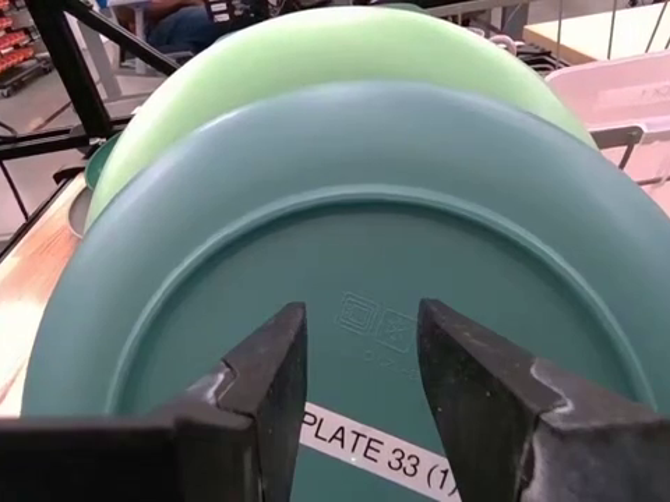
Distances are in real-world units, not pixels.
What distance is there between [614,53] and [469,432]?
897mm

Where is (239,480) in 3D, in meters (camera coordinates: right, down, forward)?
(-0.011, 0.028, 0.054)

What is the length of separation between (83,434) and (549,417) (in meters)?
0.053

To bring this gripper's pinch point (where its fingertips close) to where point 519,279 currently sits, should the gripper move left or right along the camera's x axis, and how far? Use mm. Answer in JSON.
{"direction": "right", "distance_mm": 39}

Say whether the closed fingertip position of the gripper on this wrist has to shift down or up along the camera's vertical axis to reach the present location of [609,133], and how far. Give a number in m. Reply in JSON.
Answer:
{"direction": "up", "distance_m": 0.077}

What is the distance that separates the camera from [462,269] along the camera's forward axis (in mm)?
113

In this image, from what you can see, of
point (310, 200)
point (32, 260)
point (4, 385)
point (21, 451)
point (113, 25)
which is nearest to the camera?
point (21, 451)

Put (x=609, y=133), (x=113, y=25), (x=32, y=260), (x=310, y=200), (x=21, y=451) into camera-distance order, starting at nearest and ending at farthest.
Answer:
(x=21, y=451)
(x=310, y=200)
(x=609, y=133)
(x=32, y=260)
(x=113, y=25)

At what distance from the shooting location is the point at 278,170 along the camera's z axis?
111 millimetres

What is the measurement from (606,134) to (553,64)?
0.581m

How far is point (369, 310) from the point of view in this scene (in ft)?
0.377

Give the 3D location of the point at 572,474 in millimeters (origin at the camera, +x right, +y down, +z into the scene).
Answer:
(27, 25, 52)

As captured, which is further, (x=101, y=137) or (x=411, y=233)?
(x=101, y=137)

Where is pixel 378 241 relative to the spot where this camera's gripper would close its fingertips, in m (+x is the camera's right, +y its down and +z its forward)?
(0.005, -0.021, 0.003)

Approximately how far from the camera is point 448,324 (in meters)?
0.089

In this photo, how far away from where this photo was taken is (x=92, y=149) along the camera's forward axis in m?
0.765

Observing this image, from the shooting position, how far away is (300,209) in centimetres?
11.0

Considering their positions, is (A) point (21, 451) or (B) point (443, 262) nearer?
(A) point (21, 451)

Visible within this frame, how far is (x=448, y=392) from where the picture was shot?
0.281ft

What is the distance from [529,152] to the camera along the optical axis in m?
0.110

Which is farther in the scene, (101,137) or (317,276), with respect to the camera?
(101,137)

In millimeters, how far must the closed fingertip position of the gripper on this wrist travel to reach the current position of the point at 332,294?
11

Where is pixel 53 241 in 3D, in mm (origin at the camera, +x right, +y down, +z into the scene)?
(-316, -10, 493)

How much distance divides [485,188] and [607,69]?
0.218 metres

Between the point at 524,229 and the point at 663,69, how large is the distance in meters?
0.236

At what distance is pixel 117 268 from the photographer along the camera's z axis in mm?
114

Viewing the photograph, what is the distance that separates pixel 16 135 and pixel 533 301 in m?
0.961
